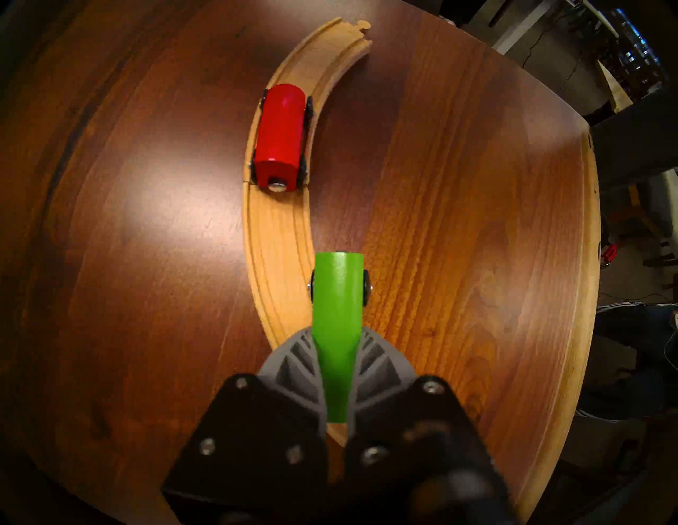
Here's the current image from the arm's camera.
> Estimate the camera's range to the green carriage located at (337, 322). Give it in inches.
About 4.5 in.
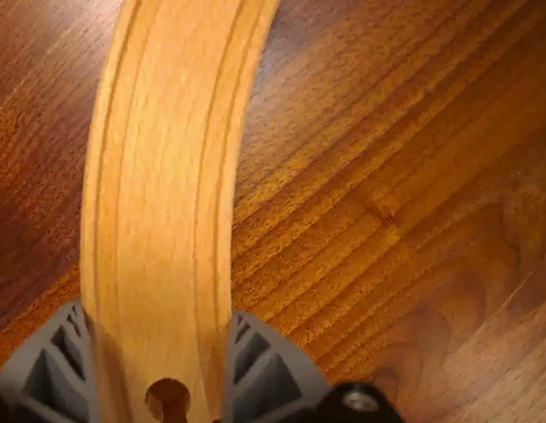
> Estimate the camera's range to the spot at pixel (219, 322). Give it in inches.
About 4.5 in.
